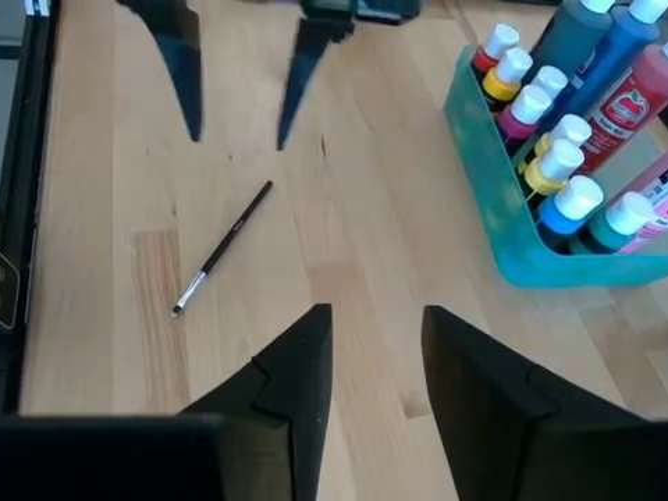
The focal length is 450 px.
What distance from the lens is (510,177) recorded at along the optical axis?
1.242 ft

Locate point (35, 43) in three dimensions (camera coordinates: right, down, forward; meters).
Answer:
(-0.278, -0.193, 0.420)

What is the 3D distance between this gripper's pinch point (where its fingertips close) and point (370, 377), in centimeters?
23.0

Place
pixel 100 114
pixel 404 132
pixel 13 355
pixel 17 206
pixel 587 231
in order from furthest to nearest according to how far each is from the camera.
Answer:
pixel 404 132 → pixel 100 114 → pixel 587 231 → pixel 17 206 → pixel 13 355

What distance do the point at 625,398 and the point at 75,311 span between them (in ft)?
1.389

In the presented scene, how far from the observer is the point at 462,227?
1.377ft

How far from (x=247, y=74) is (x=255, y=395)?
0.455 m

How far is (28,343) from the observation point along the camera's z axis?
291 millimetres

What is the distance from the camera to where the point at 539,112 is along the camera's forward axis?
1.248ft

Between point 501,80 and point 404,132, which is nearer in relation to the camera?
point 501,80

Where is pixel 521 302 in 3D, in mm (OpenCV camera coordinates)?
(162, 45, 389)

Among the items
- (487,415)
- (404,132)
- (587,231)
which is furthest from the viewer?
(404,132)

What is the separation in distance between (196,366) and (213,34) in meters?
0.362

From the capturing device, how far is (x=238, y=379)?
6.8cm

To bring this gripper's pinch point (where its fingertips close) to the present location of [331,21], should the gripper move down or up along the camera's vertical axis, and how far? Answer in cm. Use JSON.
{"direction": "up", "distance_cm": 13.4}

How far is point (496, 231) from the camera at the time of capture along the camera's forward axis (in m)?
0.402

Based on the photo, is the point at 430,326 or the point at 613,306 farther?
the point at 613,306

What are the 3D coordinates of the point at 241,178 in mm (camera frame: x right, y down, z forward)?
(-80, -62, 393)

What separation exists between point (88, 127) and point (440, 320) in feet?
1.290

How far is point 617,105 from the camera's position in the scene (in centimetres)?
41.4

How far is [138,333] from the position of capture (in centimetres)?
30.9

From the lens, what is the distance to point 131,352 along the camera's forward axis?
301mm

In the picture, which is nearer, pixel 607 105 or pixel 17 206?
pixel 17 206

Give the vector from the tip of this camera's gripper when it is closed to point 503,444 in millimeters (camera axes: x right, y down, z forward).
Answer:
(13, 11, -43)

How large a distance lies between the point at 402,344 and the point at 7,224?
303 millimetres

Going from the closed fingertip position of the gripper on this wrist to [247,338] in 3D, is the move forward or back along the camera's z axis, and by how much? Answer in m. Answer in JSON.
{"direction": "forward", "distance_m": 0.213}

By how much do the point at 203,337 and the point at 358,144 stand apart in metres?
0.240
